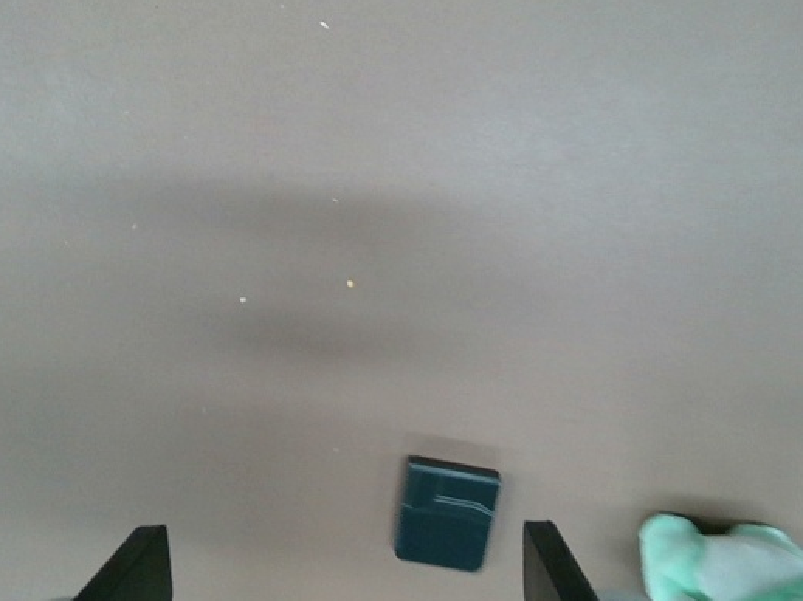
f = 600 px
Which way is the green dinosaur plush, left or right of the gripper jaws?
right
What's the approach distance from the fingertips to the green dinosaur plush in cm? Round it.
18
wrist view, how much up or down to line the jaws with the green dinosaur plush in cm? Round it.
down 12
